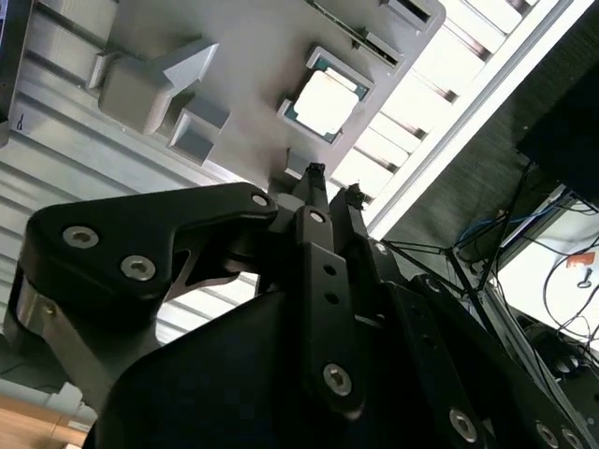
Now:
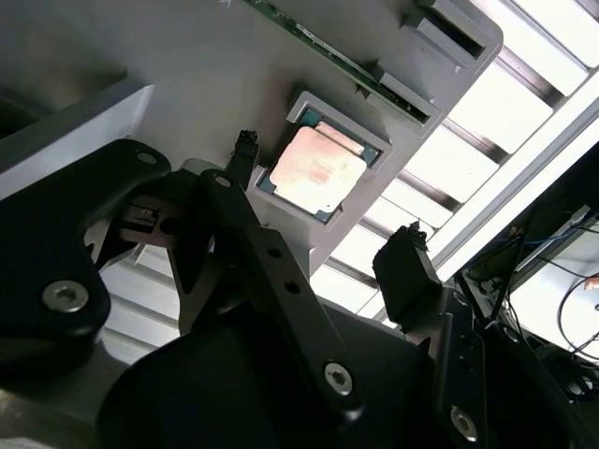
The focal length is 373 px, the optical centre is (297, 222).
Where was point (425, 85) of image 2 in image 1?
[397, 43]
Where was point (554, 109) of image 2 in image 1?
[485, 62]
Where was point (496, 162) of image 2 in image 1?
[450, 101]
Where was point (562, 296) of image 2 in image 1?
[547, 274]
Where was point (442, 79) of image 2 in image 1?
[408, 40]
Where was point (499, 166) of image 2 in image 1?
[451, 104]
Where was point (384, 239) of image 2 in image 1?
[372, 161]
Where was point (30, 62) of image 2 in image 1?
[137, 27]
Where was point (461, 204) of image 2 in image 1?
[427, 133]
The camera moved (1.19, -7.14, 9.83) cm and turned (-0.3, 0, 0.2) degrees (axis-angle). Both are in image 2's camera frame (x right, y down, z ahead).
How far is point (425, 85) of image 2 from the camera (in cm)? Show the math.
Match in image 1: (397, 43)
Lens distortion: small
With the camera's turn undone = (397, 43) rotated by (0.3, 0, -0.2) degrees = (397, 40)
Parallax in y = 40 - 85 = -45 px
Pixels from centre = 40 - 222 = -182 px
Depth = (focal length · move down - pixels from centre · move ahead) / parallax = (373 · (-7.14) - (-182) · 9.83) / (-45) = (-2663.22 - (-1789.06)) / (-45) = -874.16 / (-45) = 19.4 cm
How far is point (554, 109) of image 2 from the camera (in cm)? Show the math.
Match in image 1: (485, 62)
Lens distortion: small
With the camera's turn undone = (485, 62) rotated by (0.3, 0, -0.2) degrees = (485, 59)
Parallax in x = 485 - 554 = -69 px
Pixels from centre = 485 - 297 = 188 px
Depth = (focal length · move right - pixels from centre · move ahead) / parallax = (373 · 1.19 - 188 · 9.83) / (-69) = (443.87 - 1848.04) / (-69) = -1404.17 / (-69) = 20.4 cm
